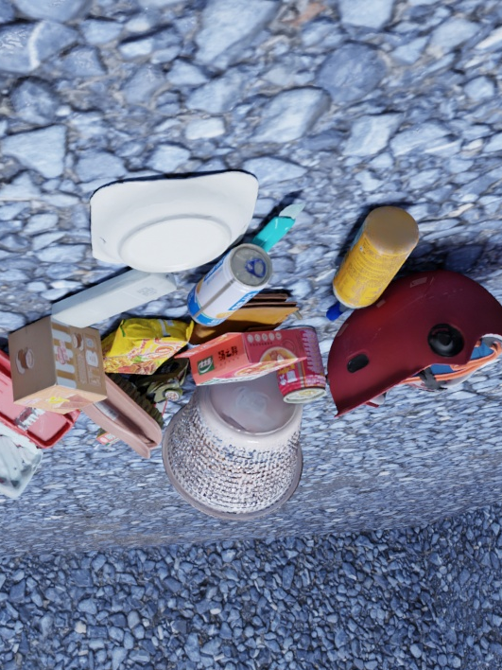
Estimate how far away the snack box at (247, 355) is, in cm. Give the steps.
Edge pixels: (178, 356), (316, 341)
Actual size ≈ 17.9 cm
Apparent size = √((316 − 178)² + (356 − 341)²) = 139 px
Focal length ≈ 870 px
Distance from the camera = focal length × actual size / apparent size = 870 × 17.9 / 139 = 112.0 cm
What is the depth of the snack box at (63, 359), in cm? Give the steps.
Edge pixels: (10, 364), (102, 364)
Actual size ≈ 11.6 cm
Apparent size = 102 − 10 = 92 px
Distance from the camera = focal length × actual size / apparent size = 870 × 11.6 / 92 = 109.7 cm
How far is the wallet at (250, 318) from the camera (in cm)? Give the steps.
Edge pixels: (190, 343), (290, 295)
Actual size ≈ 14.3 cm
Apparent size = √((290 − 190)² + (343 − 295)²) = 111 px
Distance from the camera = focal length × actual size / apparent size = 870 × 14.3 / 111 = 112.1 cm
